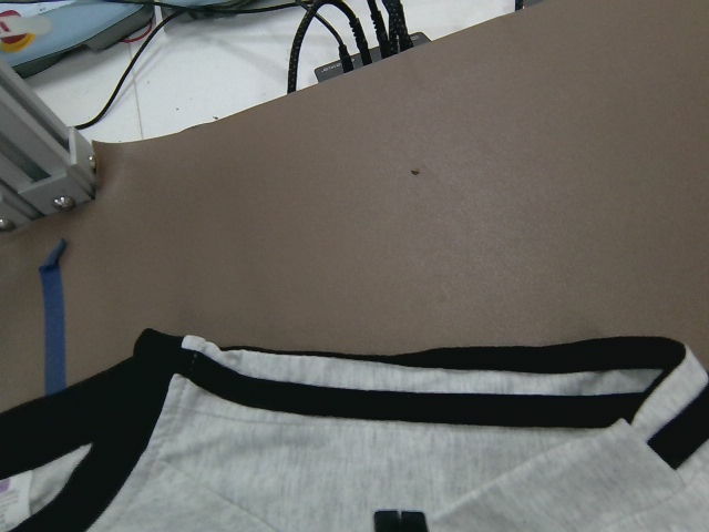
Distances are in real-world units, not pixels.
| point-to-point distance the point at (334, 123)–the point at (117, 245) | 0.127 m |
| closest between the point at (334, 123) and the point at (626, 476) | the point at (626, 476) |
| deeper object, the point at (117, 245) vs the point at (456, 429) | the point at (117, 245) |
